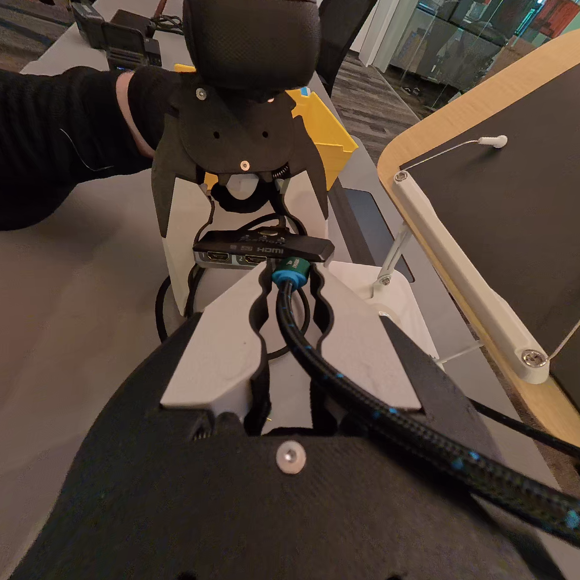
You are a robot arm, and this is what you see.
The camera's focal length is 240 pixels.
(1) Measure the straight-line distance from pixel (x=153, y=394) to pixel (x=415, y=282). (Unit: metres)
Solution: 0.463 m
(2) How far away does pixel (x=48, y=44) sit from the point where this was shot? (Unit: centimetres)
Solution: 180.4 cm
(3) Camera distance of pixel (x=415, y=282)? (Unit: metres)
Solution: 0.442 m
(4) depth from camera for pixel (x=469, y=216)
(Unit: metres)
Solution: 0.221 m
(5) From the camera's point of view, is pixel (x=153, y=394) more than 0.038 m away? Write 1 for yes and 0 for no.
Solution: 1
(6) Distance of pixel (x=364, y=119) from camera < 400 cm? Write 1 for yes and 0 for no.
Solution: 1
